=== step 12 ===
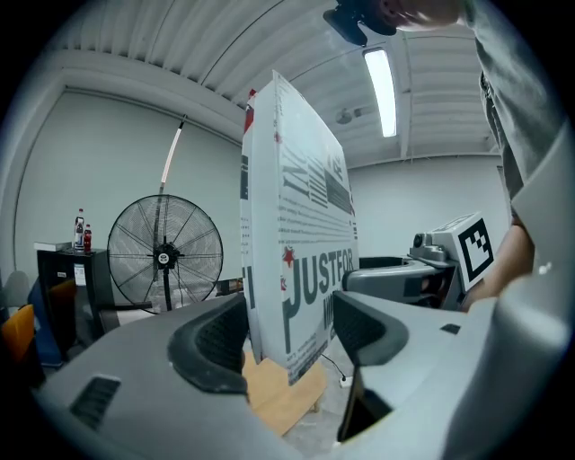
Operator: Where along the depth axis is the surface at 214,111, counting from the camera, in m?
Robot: It's about 1.11 metres away.
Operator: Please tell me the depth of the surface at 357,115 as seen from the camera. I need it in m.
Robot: Approximately 1.37 metres.
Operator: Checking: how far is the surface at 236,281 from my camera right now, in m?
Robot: Close to 1.64 metres.
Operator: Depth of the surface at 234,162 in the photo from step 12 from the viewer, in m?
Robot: The surface at 234,162 in the photo from step 12 sits about 1.59 metres away.
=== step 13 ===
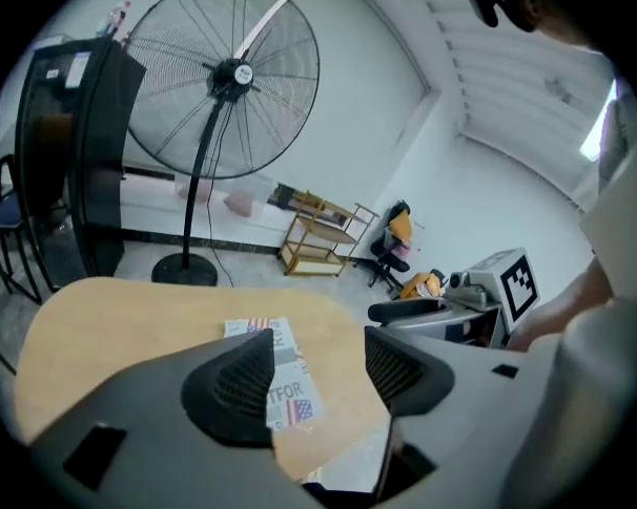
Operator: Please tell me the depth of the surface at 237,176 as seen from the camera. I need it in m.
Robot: That's 0.58 metres.
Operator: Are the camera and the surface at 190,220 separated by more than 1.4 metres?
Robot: No.
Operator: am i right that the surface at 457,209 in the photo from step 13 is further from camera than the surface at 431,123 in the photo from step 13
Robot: Yes.
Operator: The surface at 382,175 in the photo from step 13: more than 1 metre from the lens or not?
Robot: Yes.
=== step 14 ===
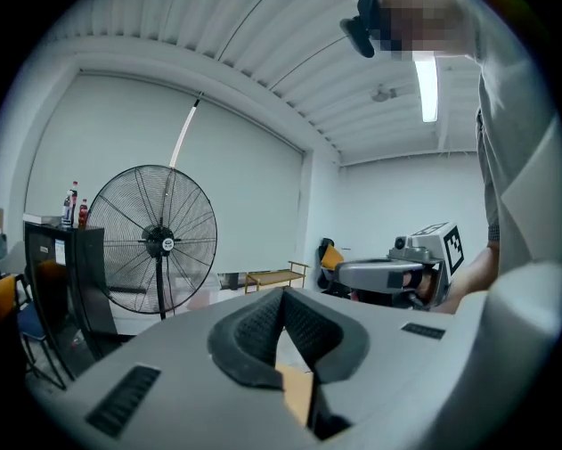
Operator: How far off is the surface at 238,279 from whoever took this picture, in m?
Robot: Estimated at 1.47 metres.
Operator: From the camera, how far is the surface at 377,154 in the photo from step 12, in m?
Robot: It's about 2.10 metres away.
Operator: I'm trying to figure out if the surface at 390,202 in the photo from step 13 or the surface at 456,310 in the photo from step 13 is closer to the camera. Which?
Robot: It looks like the surface at 456,310 in the photo from step 13 is nearer.
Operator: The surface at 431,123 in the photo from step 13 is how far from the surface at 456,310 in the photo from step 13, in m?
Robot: Estimated: 2.13 metres.
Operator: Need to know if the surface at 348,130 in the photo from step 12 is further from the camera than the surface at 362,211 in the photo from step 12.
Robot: No.
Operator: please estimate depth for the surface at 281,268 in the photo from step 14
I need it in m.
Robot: Somewhere near 1.82 metres.
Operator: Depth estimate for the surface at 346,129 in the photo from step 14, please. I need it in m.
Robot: It's 1.64 metres away.
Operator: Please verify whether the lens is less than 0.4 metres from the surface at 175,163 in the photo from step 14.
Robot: No.
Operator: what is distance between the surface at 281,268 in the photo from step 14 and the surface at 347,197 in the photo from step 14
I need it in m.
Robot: They're about 1.70 metres apart.
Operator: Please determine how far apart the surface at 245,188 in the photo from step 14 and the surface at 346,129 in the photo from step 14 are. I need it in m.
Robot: Approximately 1.72 metres.
